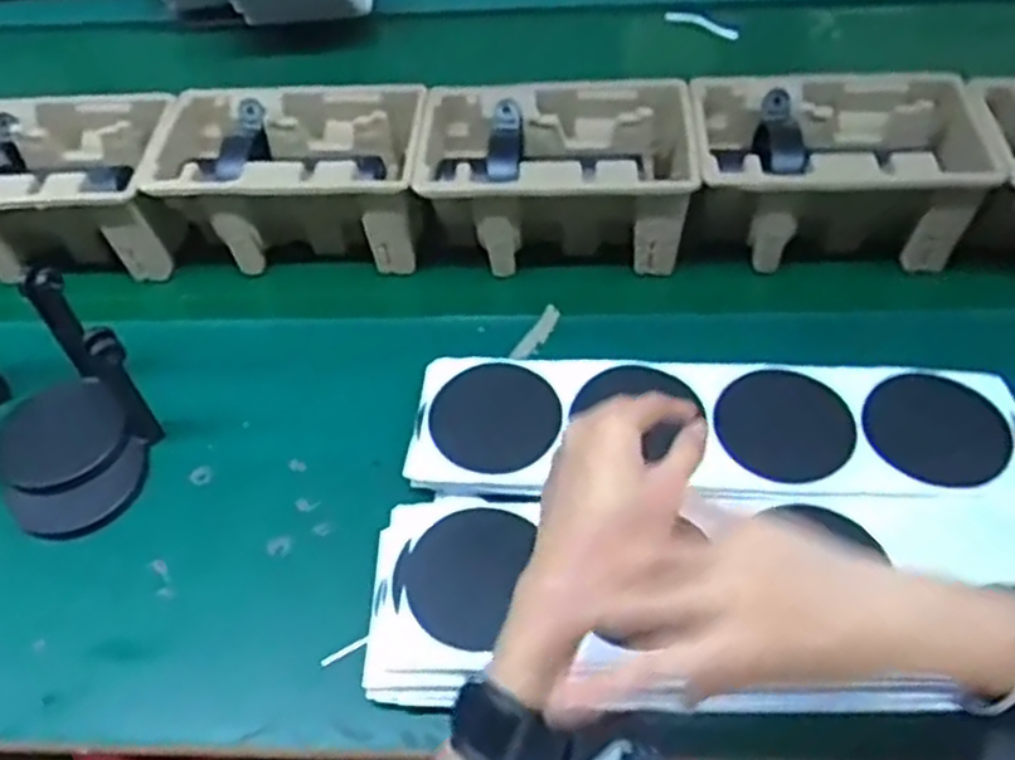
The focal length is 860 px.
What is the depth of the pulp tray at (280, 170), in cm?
76.2
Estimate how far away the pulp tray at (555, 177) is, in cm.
74.2
